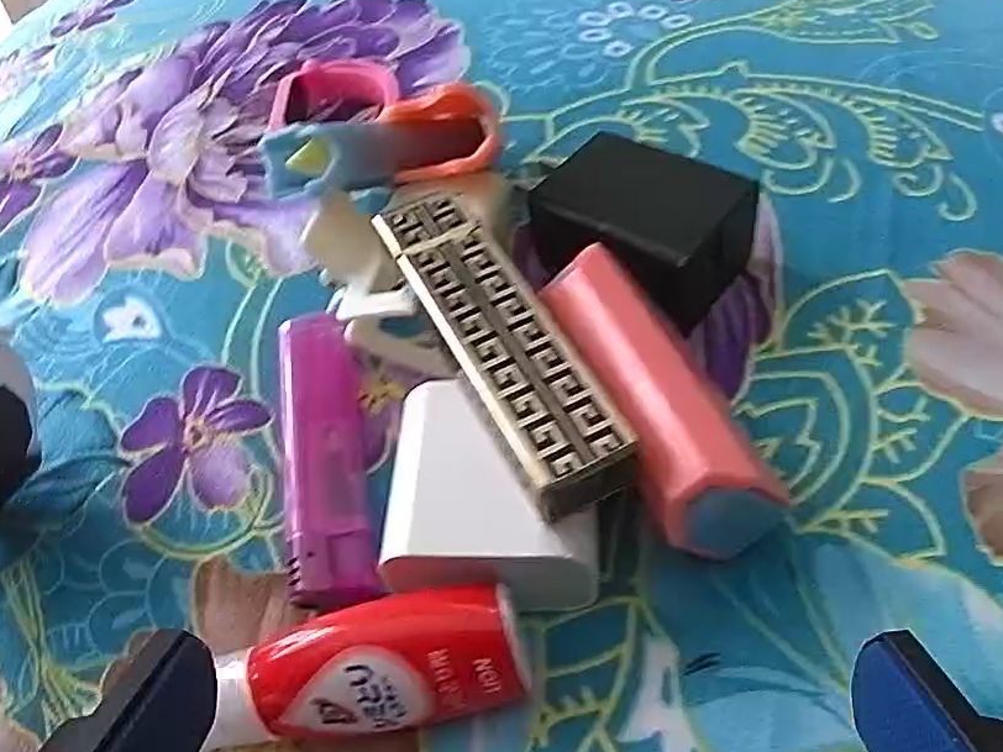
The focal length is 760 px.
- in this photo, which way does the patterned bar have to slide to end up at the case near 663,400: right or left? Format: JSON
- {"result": "right"}
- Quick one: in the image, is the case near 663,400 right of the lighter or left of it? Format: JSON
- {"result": "right"}
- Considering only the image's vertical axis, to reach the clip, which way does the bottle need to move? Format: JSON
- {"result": "up"}
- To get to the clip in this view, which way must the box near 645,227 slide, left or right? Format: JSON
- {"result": "left"}
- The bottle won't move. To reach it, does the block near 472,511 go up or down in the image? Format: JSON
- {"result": "down"}
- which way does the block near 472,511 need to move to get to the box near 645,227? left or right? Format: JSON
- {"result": "right"}
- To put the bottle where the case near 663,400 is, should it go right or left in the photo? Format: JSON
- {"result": "right"}
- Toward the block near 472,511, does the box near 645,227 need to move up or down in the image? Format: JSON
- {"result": "down"}
